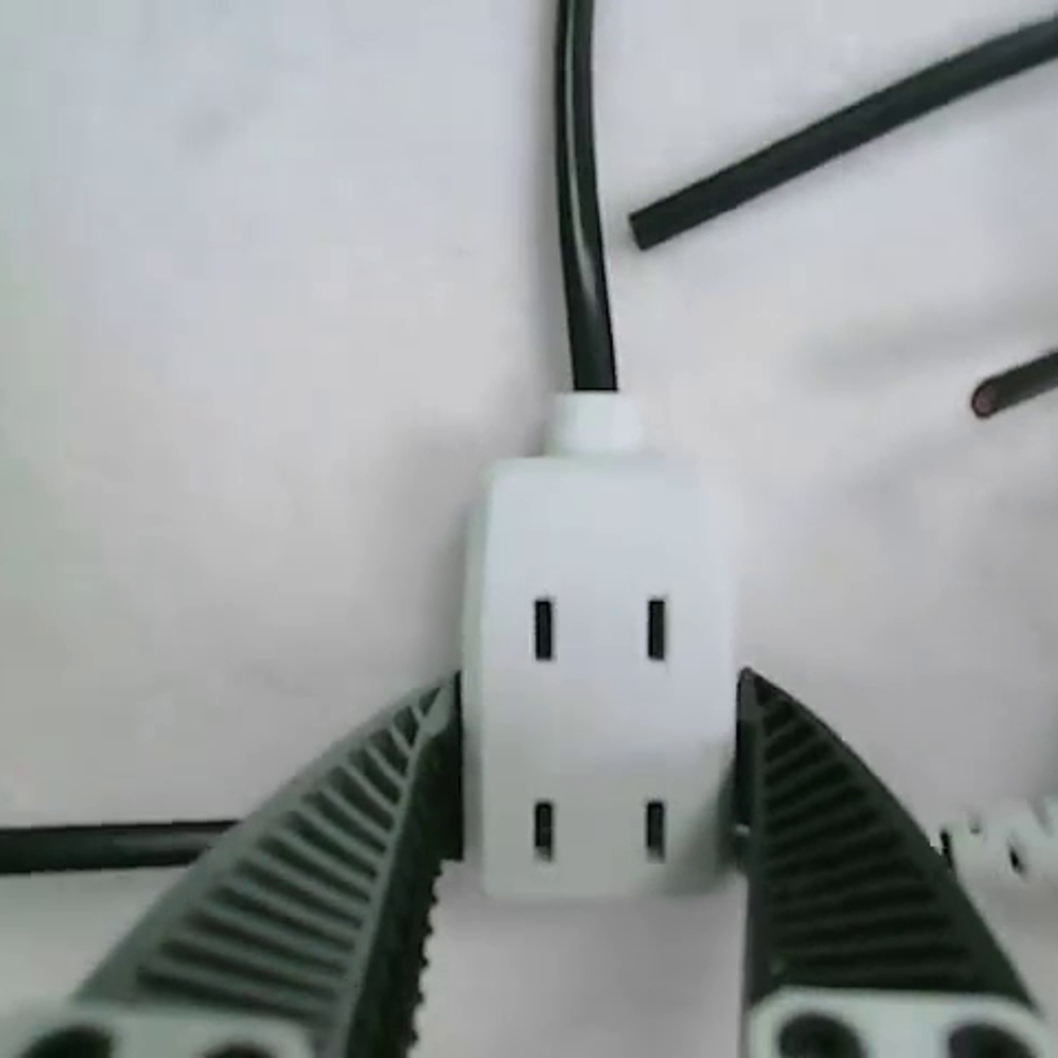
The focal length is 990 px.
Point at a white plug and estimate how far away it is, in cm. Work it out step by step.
Location: (600, 607)
Edge pixels: (599, 393), (599, 895)
Apparent span = 895 - 393 = 502 px
Real span ≈ 5.5 cm
Distance from the camera = focal length * real span / apparent span = 990 * 5.5 / 502 = 10.8 cm
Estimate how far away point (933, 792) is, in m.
0.127
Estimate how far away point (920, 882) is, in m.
0.084
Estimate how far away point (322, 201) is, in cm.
11.8
